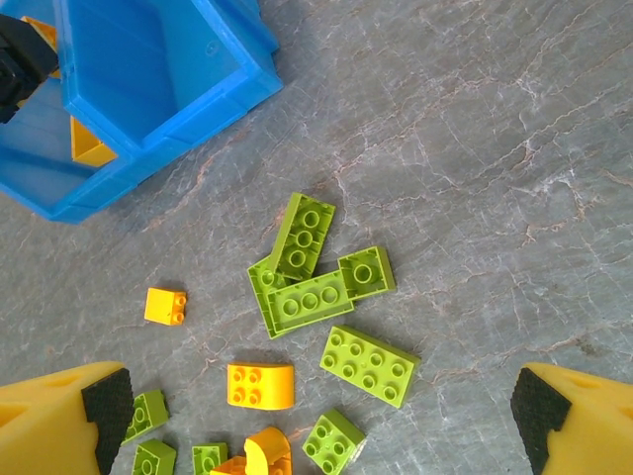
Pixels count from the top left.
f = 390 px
Query: If x-coordinates increased from the right edge toward the left edge, would the curved orange brick at (261, 385) have a lower x-coordinate than the green eight-stud brick at (368, 366)?
Result: No.
Query: To push the small orange brick at (165, 306) away from the curved orange brick at (261, 385), which side of the small orange brick at (165, 306) does my hand go on, left or right, from the camera's view?
Result: Right.
Query: Packing a shelf left to right in the order shown in the photo, does the small orange brick at (165, 306) go in before or after the green eight-stud brick at (368, 366)?
Result: Before.
